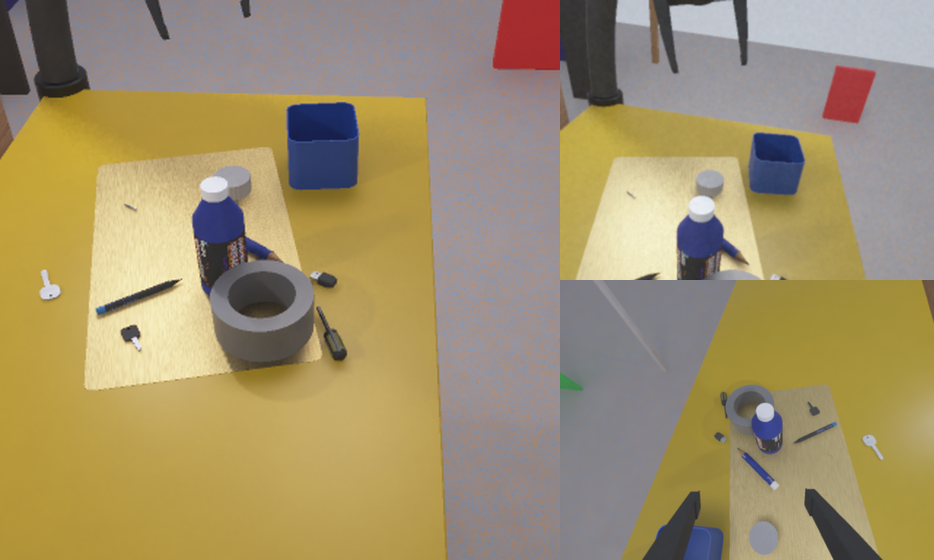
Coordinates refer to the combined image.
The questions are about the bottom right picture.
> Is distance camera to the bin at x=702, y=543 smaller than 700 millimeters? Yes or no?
Yes.
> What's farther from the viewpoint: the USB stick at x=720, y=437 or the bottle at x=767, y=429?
The USB stick.
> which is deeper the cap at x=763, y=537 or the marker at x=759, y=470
The marker.
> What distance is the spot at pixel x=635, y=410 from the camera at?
1758 millimeters.
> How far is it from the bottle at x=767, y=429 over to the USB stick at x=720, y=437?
164 millimeters.
